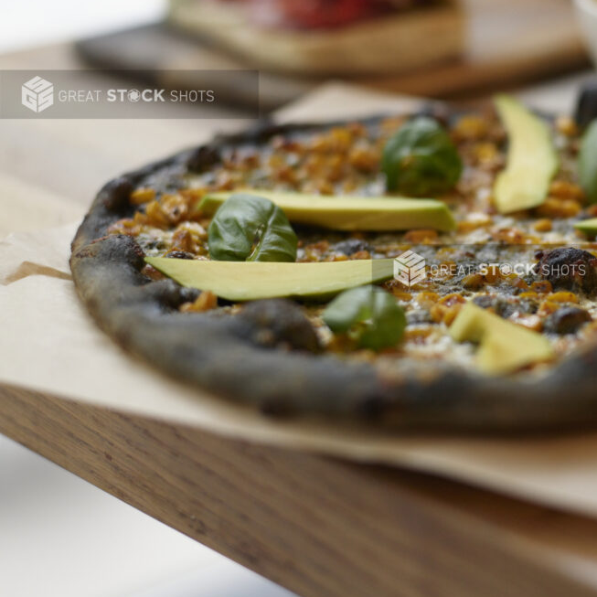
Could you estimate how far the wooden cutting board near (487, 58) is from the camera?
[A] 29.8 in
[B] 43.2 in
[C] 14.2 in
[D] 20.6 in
[A] 29.8 in

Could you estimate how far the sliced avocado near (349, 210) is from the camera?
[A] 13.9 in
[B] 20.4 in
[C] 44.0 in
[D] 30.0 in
[B] 20.4 in

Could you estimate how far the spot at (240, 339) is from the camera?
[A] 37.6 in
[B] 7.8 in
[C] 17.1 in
[C] 17.1 in

